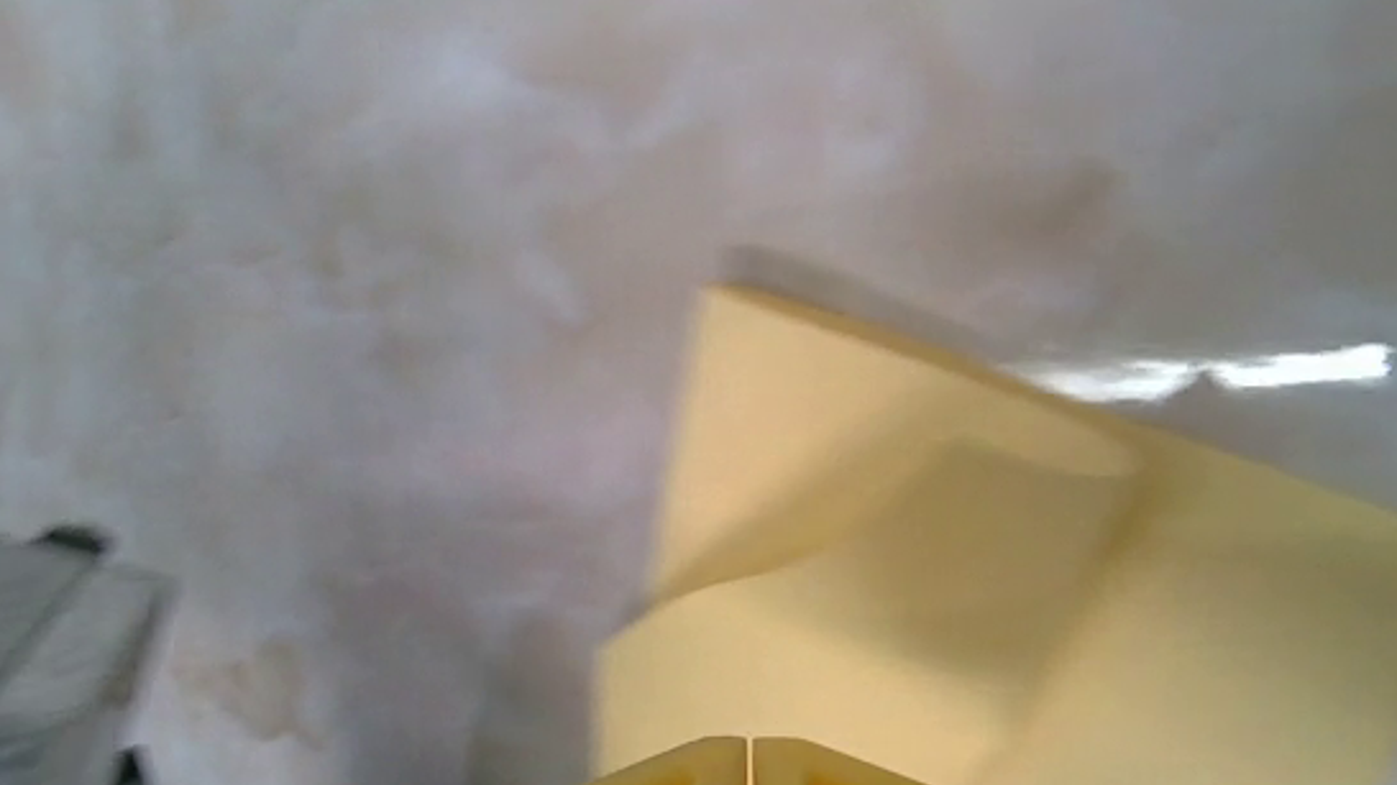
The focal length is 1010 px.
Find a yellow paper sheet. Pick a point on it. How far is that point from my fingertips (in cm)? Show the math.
Where the fingertips would meet: at (754, 784), depth ≈ 9.3 cm
Yellow paper sheet: at (1091, 622), depth ≈ 11.5 cm
Forward = object depth − fingertip depth = 11.5 − 9.3 = 2.2 cm
Right of the fingertips ≈ 3.9 cm
Down from the fingertips ≈ -1.0 cm
Straight-line distance = √(forward² + right² + down²) = √(2.2² + 3.9² + (-1.0)²) = 4.6 cm
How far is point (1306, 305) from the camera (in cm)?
9.9
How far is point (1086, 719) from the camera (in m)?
0.117
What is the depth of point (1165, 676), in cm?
11.1
